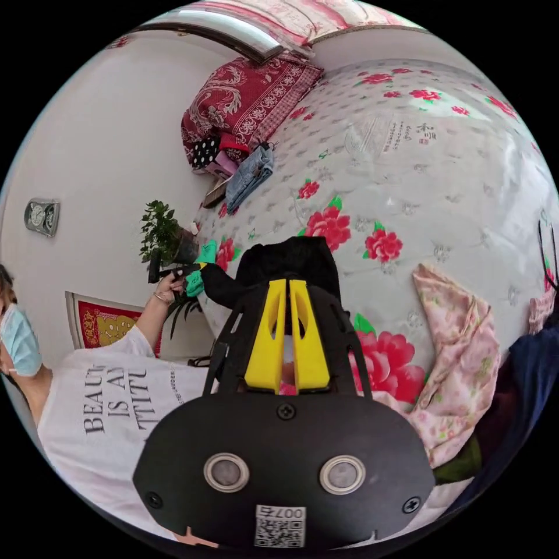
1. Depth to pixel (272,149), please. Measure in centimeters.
Roughly 87.5cm.
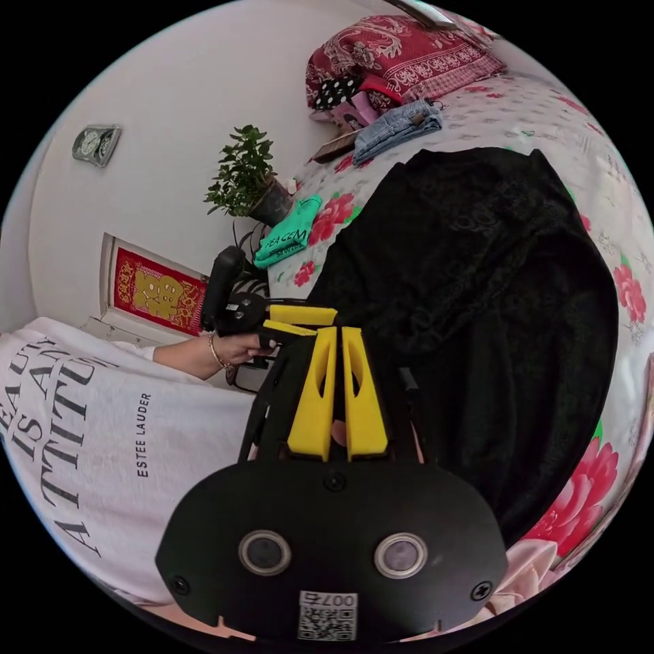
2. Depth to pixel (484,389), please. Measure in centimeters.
Roughly 18.3cm.
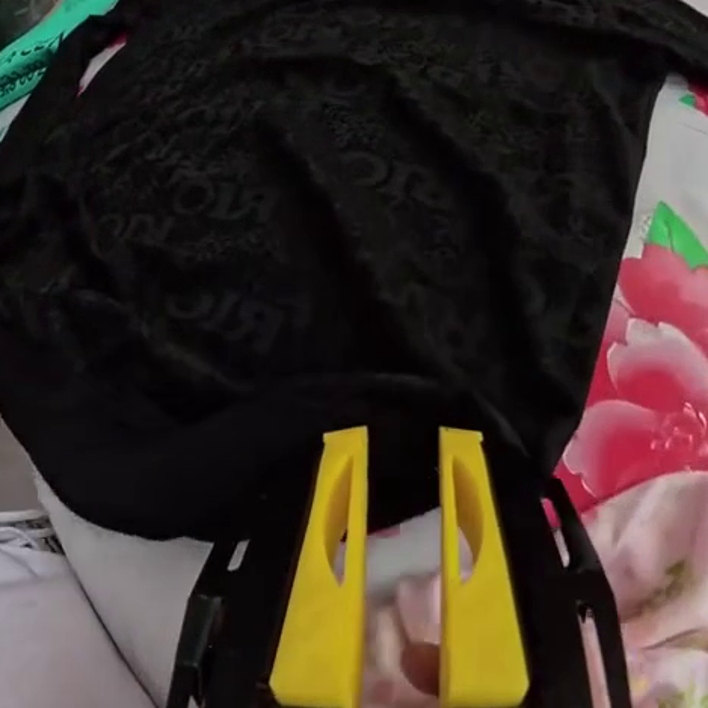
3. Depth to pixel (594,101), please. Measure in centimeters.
Roughly 28.1cm.
